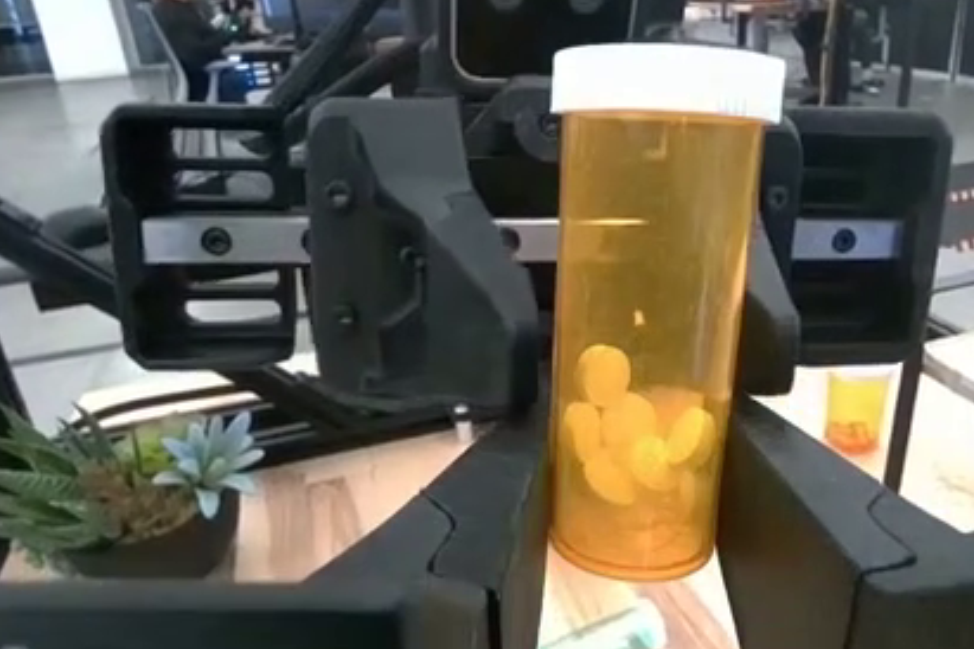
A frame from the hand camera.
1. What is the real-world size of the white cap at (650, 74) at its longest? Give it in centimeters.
approximately 2.6 cm
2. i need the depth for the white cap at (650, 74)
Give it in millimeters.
approximately 81 mm
